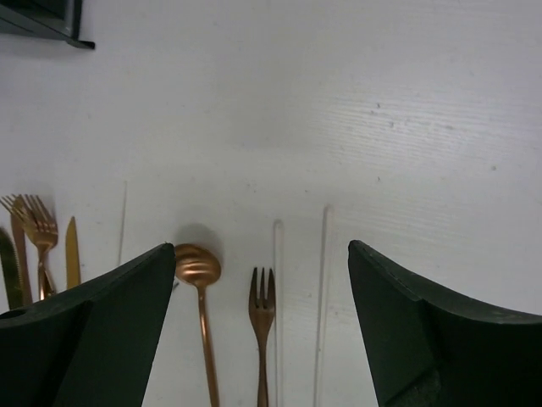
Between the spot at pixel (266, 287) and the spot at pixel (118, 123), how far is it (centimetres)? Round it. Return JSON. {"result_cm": 20}
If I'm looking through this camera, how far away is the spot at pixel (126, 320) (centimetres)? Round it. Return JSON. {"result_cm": 10}
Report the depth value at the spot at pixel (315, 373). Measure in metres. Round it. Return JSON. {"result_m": 0.30}
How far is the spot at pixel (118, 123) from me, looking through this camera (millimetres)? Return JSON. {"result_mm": 311}
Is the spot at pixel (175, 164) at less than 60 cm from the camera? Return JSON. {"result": true}
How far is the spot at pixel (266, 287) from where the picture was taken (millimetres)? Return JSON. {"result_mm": 302}
